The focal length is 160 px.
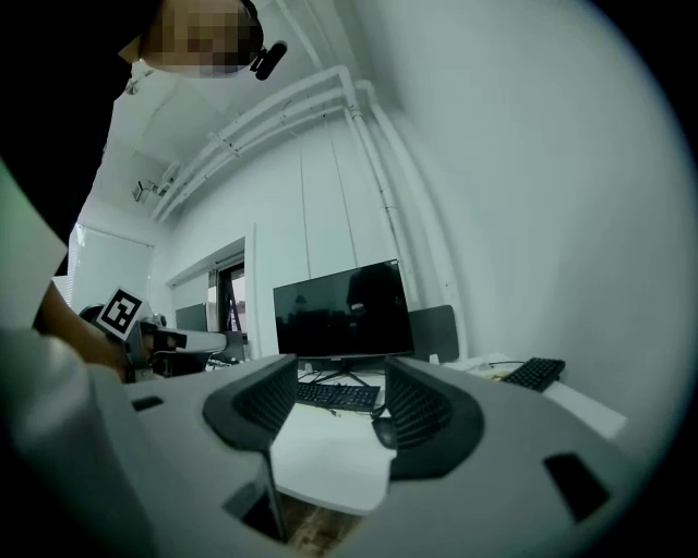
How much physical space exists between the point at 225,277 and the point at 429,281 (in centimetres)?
199.3

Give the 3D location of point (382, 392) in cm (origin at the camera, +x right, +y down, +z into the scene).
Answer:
(13.0, 39.9, 50.1)

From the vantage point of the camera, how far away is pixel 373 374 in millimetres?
659

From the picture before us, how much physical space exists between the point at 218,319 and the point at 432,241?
2.053 m

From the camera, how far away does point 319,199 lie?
1071mm

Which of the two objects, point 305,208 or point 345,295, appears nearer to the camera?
point 345,295

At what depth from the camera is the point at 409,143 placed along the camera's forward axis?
0.894m

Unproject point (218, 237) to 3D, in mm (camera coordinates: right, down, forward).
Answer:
(-1253, -415, 1374)

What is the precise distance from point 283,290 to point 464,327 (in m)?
0.867

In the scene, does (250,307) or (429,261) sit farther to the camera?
(250,307)

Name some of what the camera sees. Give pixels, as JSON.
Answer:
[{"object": "mouse", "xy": [381, 433]}]

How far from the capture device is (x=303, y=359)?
2.302 ft

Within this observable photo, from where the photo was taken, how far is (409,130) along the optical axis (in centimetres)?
91.7

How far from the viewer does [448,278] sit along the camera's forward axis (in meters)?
0.675

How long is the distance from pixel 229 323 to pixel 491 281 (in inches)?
89.57

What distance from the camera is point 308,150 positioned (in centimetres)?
118.8

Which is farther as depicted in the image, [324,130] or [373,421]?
[324,130]

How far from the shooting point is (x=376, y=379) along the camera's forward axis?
60.9cm
